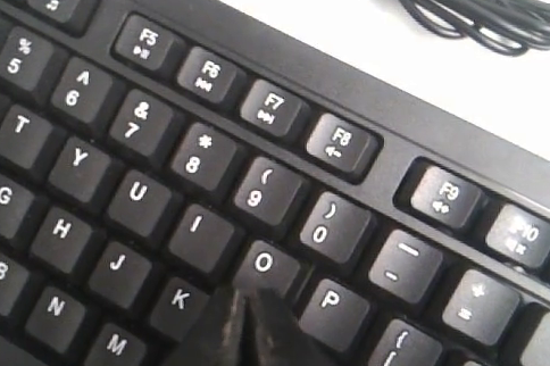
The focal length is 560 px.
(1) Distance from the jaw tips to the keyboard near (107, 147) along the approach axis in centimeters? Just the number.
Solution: 4.9
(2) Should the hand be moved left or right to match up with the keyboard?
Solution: left
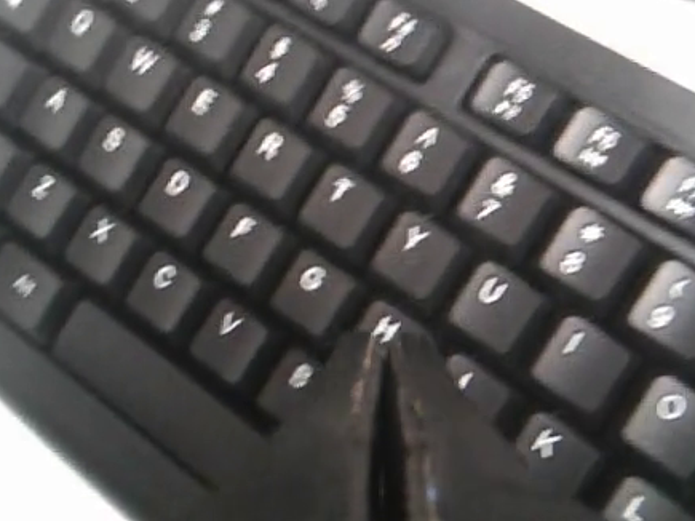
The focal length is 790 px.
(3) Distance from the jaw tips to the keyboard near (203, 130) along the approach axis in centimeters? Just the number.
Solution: 7.0
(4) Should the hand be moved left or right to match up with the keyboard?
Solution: left
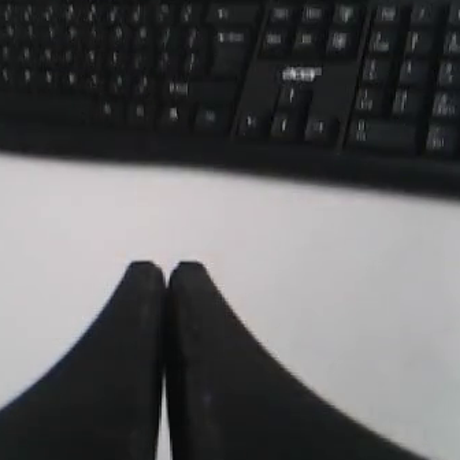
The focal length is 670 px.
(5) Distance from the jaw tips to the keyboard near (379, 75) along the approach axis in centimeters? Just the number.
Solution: 25.0
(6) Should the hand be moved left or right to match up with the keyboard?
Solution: right
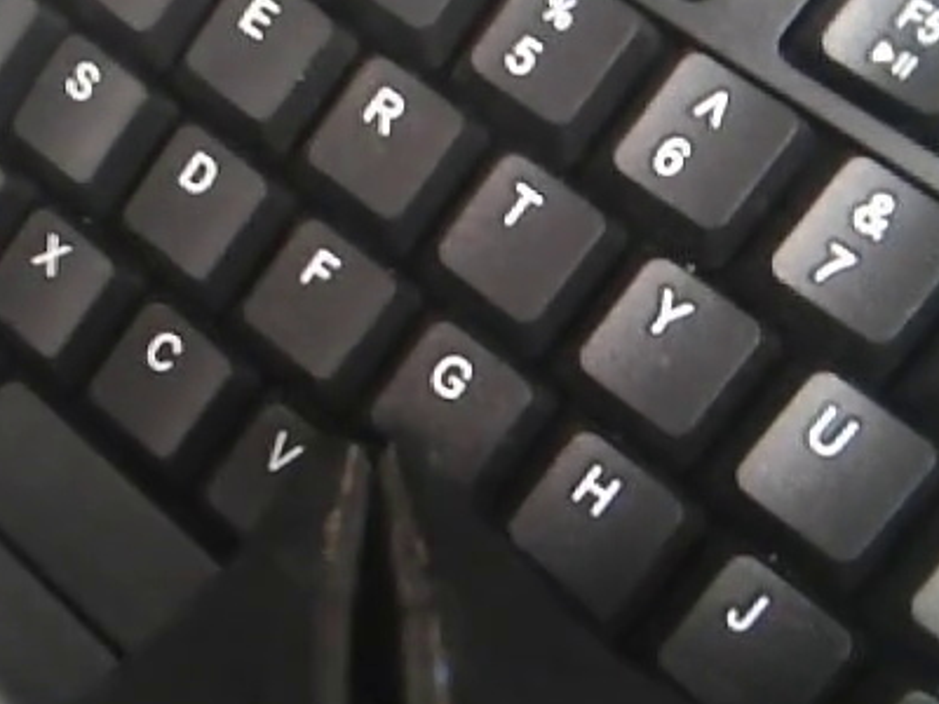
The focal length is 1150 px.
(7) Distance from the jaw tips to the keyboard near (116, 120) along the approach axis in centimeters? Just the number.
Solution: 3.6
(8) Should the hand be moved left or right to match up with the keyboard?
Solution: left
